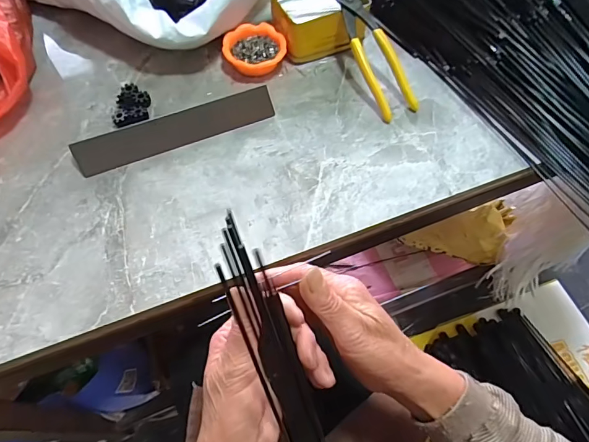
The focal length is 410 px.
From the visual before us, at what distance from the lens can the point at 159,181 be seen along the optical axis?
1.405ft

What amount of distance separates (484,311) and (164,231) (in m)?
1.059

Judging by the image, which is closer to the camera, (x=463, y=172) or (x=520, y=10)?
(x=463, y=172)

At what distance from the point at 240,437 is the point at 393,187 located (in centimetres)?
27.8

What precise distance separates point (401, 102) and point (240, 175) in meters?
0.224

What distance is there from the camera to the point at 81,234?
0.396 meters

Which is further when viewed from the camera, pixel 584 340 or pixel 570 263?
pixel 584 340

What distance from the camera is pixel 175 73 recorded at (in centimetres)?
50.6

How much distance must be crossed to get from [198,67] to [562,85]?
0.449 metres

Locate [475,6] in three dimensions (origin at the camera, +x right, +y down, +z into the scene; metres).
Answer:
(0.236, -0.280, 0.517)

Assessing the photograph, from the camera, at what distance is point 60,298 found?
1.192ft

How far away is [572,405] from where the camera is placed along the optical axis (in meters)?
1.040

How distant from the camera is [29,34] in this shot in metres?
0.520

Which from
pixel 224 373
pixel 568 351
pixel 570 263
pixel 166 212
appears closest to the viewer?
pixel 224 373

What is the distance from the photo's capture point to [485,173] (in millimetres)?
448

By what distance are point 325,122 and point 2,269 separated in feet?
1.175

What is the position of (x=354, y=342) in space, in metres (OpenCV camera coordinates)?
(0.045, 0.091, 0.306)

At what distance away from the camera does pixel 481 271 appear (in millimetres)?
1094

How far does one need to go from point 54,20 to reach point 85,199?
0.305 meters

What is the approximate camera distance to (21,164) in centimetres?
43.6

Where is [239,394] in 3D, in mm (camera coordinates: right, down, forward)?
(-39, 122, 289)

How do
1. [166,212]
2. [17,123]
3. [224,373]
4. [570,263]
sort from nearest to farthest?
1. [224,373]
2. [166,212]
3. [17,123]
4. [570,263]

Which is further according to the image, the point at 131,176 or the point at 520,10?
the point at 520,10
